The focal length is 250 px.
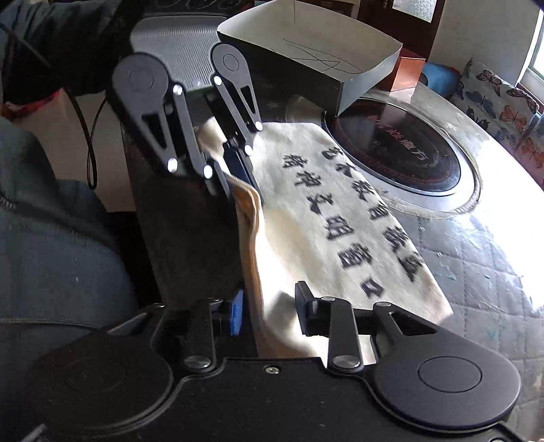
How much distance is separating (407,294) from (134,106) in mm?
187

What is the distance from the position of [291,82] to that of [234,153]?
21.4 centimetres

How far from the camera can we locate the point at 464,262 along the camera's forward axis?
19.3 centimetres

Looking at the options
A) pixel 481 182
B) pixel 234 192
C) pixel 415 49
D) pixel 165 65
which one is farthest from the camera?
pixel 415 49

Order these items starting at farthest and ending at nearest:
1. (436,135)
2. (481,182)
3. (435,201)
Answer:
1. (436,135)
2. (481,182)
3. (435,201)

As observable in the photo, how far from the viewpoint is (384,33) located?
0.310 metres

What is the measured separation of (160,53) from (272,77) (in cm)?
26.9

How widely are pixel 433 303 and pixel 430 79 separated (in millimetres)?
1446

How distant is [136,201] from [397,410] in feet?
0.796

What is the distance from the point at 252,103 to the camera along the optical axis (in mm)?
184

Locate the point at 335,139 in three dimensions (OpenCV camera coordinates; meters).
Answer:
(0.075, -0.104, 0.288)

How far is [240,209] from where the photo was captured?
0.165 meters

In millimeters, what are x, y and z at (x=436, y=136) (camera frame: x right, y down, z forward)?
(265, -144, 332)

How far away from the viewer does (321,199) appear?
7.06 inches

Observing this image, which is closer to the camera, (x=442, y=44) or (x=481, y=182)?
(x=481, y=182)

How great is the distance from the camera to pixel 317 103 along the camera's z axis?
0.321 m

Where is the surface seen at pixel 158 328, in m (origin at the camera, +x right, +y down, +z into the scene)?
(-0.034, 0.031, 0.066)

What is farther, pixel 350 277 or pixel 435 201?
pixel 435 201

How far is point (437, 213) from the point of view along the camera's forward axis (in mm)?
228

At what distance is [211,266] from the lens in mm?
178

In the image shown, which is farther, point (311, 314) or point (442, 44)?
point (442, 44)

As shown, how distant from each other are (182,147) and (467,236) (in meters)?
0.276

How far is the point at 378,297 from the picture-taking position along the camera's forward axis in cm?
13.3
